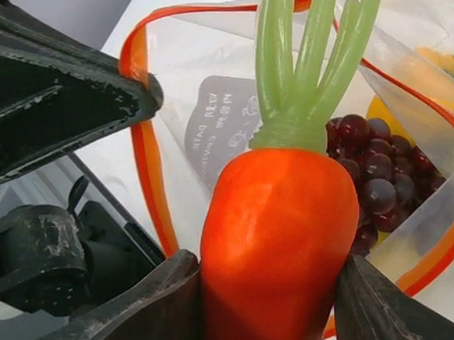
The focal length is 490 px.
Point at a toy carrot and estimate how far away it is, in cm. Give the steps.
Pixel: (282, 216)
Edges: (211, 203), (352, 239)
Size in pixels = √((352 − 211)² + (239 − 203)²) = 146 px
Physical size ≈ 3.8 cm
Depth = focal length × physical size / size in pixels = 490 × 3.8 / 146 = 12.8 cm
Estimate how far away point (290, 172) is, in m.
0.124
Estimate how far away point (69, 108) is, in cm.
19.8
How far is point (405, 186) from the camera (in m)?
0.303
